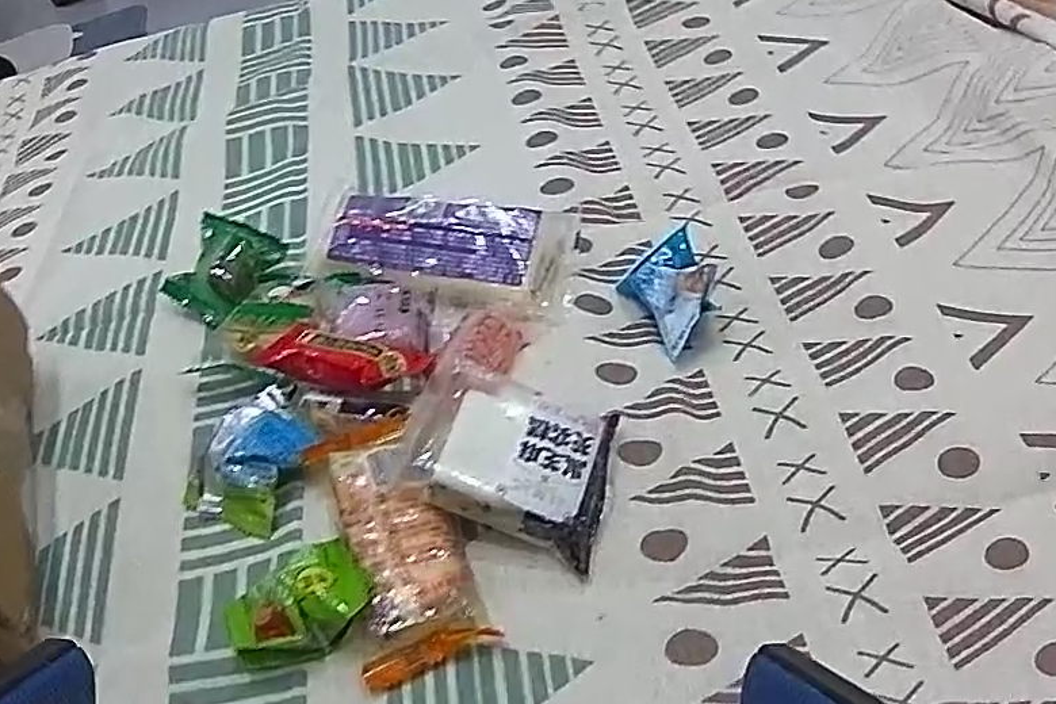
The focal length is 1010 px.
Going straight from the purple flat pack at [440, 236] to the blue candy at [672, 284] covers 5 inches.
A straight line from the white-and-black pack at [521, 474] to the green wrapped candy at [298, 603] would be 4 inches long.
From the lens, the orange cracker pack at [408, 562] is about 14 inches away.
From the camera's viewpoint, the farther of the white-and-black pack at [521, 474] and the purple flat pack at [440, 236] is the purple flat pack.
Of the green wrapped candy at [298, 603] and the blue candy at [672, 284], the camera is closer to the green wrapped candy.
